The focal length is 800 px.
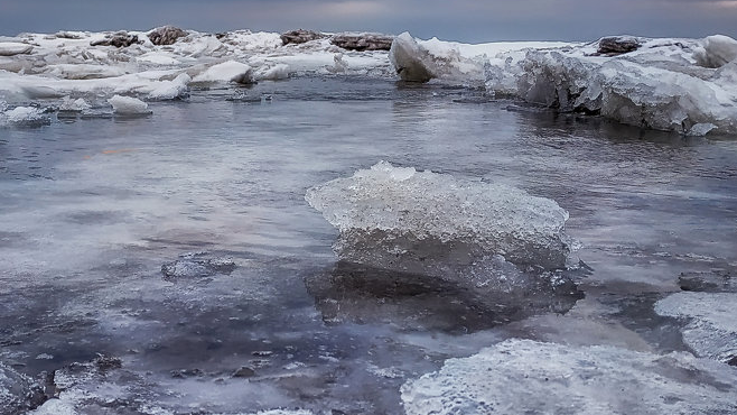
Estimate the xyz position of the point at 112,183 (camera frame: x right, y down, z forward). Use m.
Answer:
(-1.22, -0.11, 3.69)

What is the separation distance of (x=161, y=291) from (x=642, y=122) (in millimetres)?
5959

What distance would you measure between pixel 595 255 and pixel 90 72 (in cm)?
1095

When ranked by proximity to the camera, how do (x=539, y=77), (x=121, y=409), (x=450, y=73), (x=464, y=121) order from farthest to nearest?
(x=450, y=73) > (x=539, y=77) > (x=464, y=121) > (x=121, y=409)

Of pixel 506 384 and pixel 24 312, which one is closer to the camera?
pixel 506 384

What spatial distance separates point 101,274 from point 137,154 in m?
2.66

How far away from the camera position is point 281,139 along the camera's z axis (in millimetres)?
5577

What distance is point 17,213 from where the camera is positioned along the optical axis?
9.66 feet

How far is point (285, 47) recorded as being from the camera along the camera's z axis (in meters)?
22.4

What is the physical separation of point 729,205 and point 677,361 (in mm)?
2037

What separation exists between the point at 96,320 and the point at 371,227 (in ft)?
3.11

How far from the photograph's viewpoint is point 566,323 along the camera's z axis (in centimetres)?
196

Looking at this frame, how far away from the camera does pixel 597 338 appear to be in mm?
1882

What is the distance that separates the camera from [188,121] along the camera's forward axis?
6805 mm

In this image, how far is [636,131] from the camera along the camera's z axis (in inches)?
267

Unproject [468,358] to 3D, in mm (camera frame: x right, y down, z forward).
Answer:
(200, 308, 1686)

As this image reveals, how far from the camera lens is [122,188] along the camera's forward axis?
354 centimetres

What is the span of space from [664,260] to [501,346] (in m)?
1.04

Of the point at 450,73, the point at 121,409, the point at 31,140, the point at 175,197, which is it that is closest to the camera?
the point at 121,409

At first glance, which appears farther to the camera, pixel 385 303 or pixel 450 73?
pixel 450 73

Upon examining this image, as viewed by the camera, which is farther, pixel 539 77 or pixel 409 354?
pixel 539 77

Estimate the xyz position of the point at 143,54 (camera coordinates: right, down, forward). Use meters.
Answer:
(-5.27, -3.60, 18.23)

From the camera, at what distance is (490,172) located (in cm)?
430
